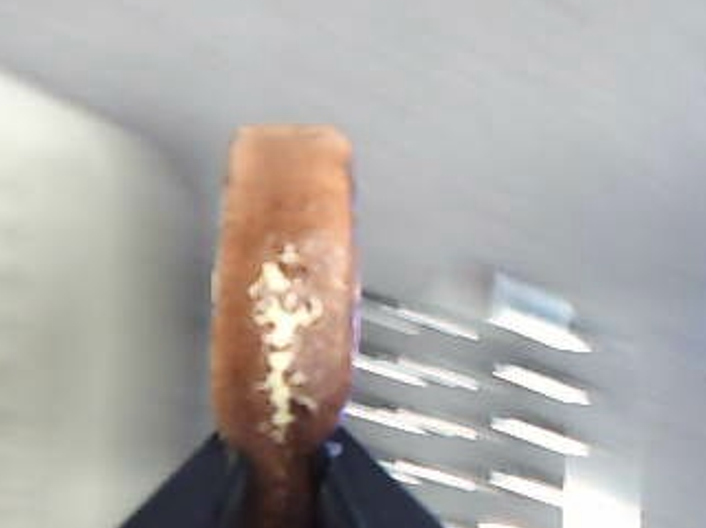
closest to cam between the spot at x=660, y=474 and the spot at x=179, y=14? spot at x=660, y=474
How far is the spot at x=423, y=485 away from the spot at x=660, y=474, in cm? 8.6
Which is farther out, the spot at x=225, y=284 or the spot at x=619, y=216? spot at x=619, y=216
